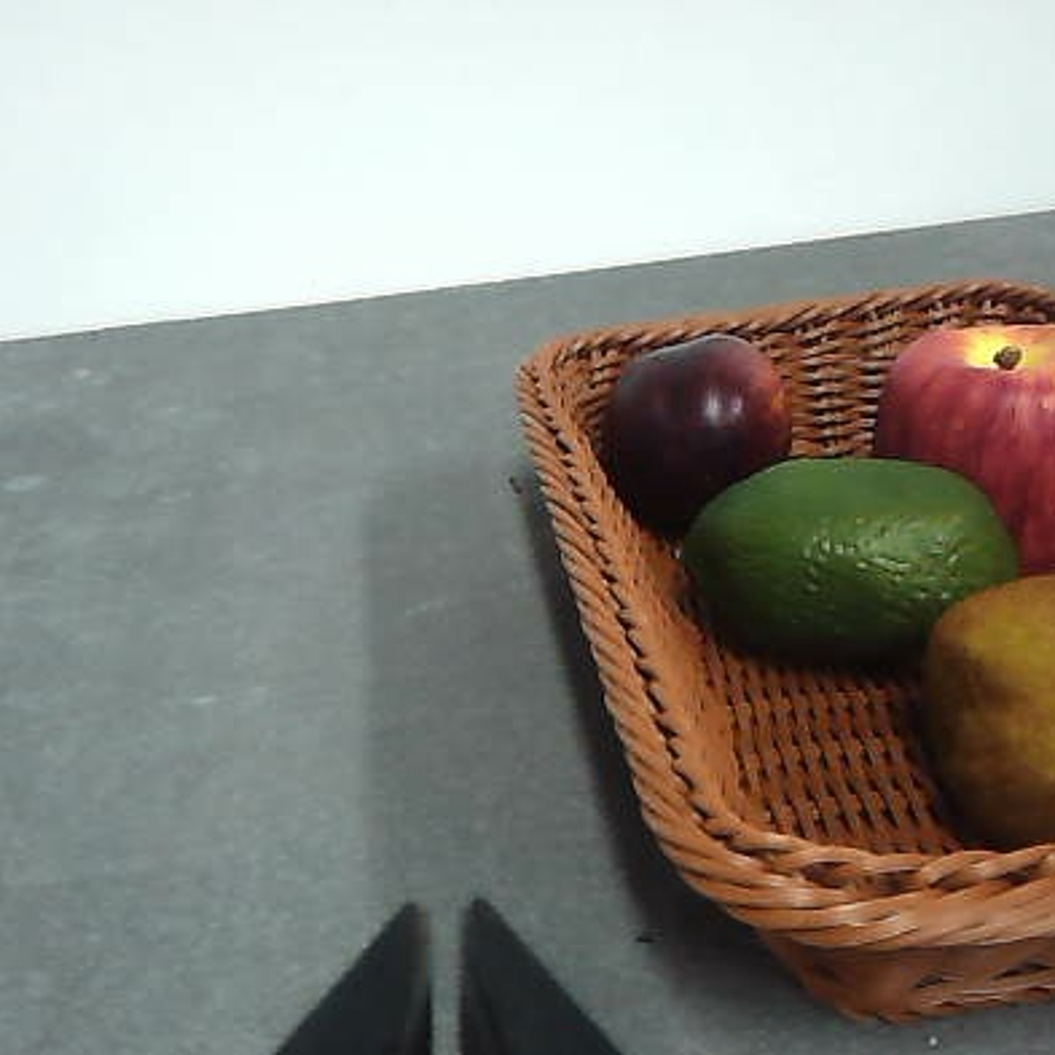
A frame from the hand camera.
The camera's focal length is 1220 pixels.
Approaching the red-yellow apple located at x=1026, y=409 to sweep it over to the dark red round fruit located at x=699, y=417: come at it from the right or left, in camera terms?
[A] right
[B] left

A

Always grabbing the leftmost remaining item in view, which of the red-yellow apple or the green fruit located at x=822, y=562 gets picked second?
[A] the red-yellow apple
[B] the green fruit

A

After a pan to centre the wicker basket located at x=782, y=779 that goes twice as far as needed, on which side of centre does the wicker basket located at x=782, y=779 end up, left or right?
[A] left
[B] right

A

